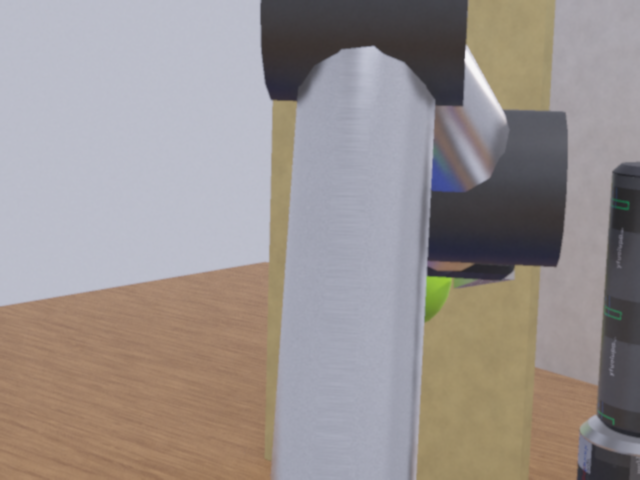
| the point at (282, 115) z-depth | 10.5 ft. |
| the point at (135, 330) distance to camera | 16.4 ft. |
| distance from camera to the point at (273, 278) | 10.7 ft. |
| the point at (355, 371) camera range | 1.5 ft. |
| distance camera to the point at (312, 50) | 1.5 ft. |
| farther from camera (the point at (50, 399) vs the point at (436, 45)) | The point at (50, 399). |
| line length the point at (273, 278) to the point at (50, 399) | 3.7 ft. |
